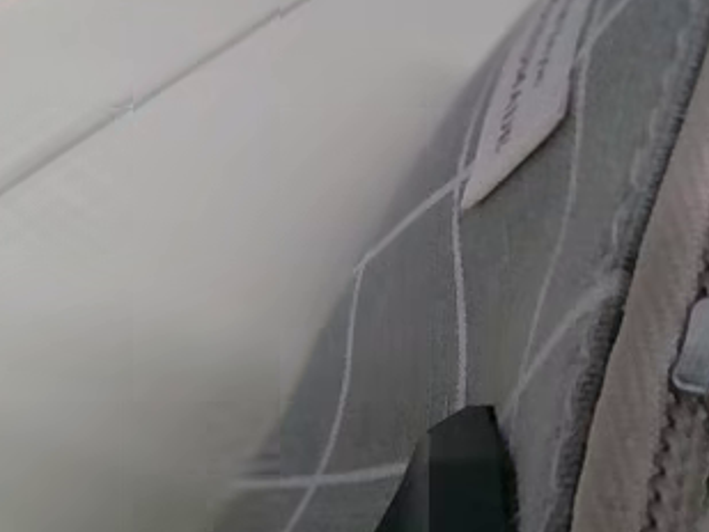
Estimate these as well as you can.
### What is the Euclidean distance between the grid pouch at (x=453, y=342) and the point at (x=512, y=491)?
48 millimetres or so.

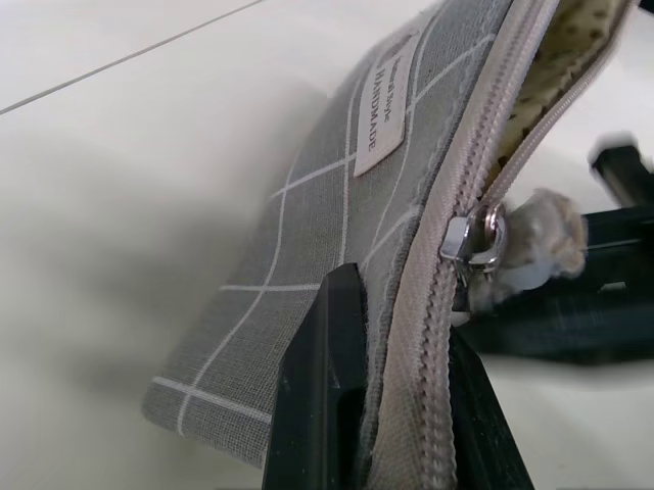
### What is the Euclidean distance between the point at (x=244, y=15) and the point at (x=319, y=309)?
286 millimetres or so.

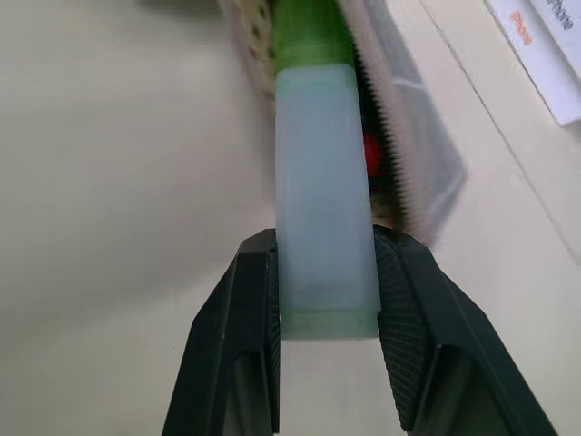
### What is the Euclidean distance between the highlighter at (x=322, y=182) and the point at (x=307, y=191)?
4 millimetres or so.

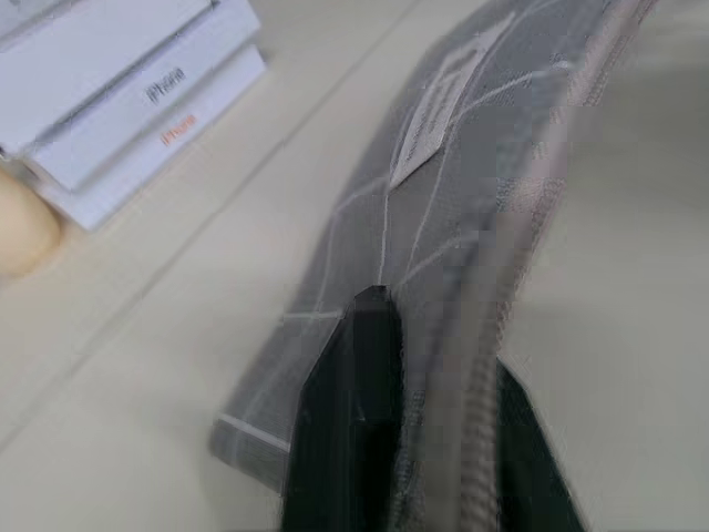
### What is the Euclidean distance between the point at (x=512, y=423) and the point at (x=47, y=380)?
233 millimetres or so.

